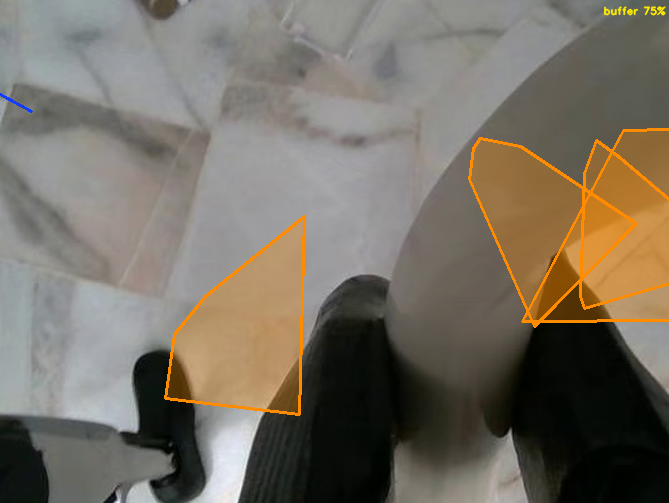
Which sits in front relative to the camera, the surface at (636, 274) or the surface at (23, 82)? the surface at (636, 274)
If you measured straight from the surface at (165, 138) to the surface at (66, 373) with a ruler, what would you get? roughly 0.346 m
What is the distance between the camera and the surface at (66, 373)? roughly 0.708 m
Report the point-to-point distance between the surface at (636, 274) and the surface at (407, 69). roughly 0.410 m
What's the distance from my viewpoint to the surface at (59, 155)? roughly 0.734 m
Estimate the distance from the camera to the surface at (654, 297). roughly 0.647 m
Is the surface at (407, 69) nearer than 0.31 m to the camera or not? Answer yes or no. no
